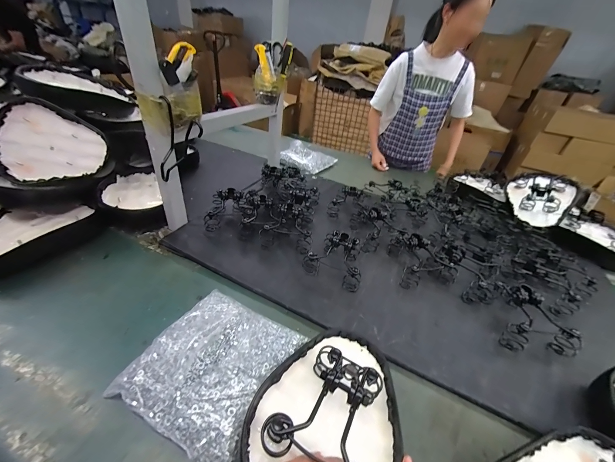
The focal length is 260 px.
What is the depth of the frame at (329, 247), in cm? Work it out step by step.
Opposite edges: (303, 257), (360, 283)
Real span ≈ 16.7 cm
Span in pixels = sqrt((360 - 303)^2 + (283 - 257)^2) = 63 px
Depth = focal length * real span / span in pixels = 260 * 16.7 / 63 = 68.9 cm
